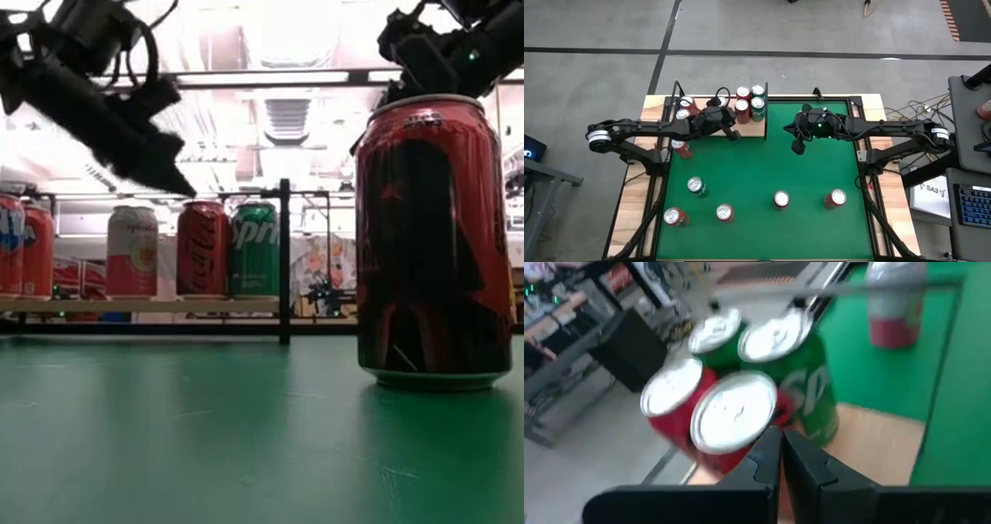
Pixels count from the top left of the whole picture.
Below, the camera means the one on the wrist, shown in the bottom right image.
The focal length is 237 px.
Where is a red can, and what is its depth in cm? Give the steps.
Pixel: (732, 416)
Endpoints: (696, 446), (776, 388)
Size in pixels = √((776 - 696)² + (446 - 388)²) = 99 px
Real size ≈ 5.5 cm
Distance from the camera = focal length × real size / size in pixels = 237 × 5.5 / 99 = 13.2 cm
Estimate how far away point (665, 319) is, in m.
3.072
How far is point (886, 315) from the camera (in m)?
0.300
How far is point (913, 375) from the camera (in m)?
0.296
